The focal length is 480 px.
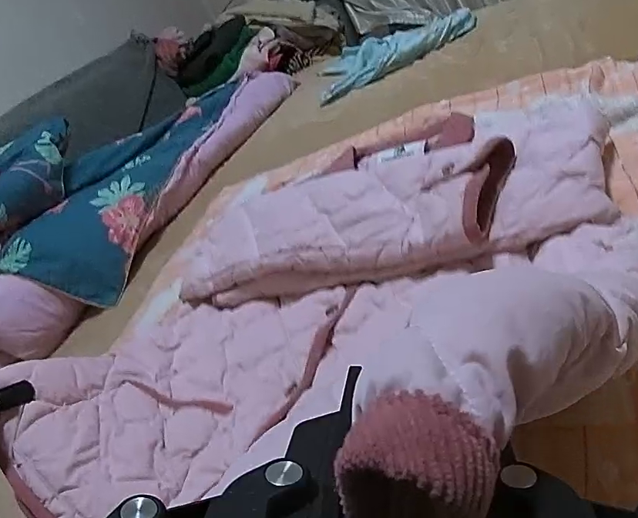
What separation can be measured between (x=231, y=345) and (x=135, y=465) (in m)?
0.17

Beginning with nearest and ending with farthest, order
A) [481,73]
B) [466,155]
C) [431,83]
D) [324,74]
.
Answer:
[466,155] → [481,73] → [431,83] → [324,74]

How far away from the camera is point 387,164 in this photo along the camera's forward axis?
0.52 m

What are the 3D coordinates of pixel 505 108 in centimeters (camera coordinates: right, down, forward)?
(27.3, -22.8, 64.2)

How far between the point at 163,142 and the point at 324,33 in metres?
1.43

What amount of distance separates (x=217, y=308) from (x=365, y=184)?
22.8 cm

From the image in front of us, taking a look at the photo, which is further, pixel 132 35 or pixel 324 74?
pixel 132 35

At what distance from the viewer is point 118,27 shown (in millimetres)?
2292

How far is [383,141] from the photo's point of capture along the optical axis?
31.23 inches

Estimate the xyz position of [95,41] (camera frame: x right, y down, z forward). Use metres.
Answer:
(-1.250, -1.145, 2.153)

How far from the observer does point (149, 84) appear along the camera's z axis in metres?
2.13

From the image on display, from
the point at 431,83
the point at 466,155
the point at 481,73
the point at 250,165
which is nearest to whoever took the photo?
the point at 466,155

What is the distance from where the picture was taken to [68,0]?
2.02 metres

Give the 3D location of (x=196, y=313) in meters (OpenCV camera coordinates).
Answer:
(-0.155, 0.067, 0.576)

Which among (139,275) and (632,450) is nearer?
(632,450)

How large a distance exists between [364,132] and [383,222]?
1.593 ft

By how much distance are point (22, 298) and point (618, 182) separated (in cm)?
104.2

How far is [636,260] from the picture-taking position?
0.28 meters

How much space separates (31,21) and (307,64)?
1.49 meters

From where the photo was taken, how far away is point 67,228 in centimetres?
94.8

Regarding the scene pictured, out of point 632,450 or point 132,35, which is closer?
point 632,450

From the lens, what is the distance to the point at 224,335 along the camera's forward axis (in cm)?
49.7

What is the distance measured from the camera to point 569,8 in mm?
1006
